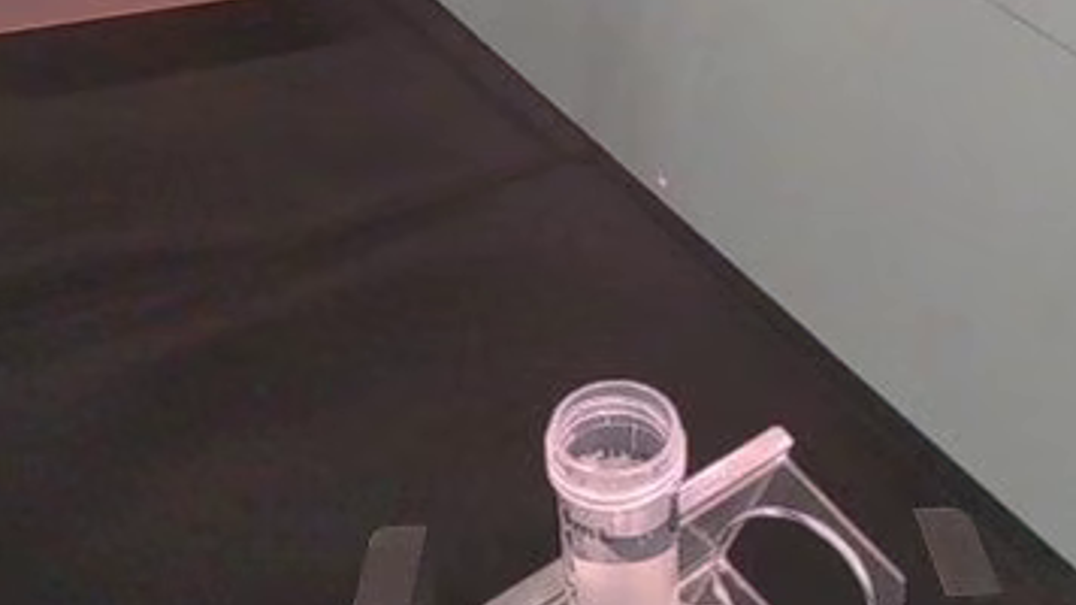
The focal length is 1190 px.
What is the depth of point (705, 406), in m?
0.340
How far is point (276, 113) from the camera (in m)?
0.385
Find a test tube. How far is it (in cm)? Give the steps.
Position in the image: (612, 443)
Opposite edges: (566, 577), (675, 577)
Span in the image = 675 - 566 = 109 px
True span ≈ 1.5 cm
Distance from the camera = focal length × true span / span in the image = 1190 × 1.5 / 109 = 16.4 cm
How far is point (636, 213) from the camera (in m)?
0.401
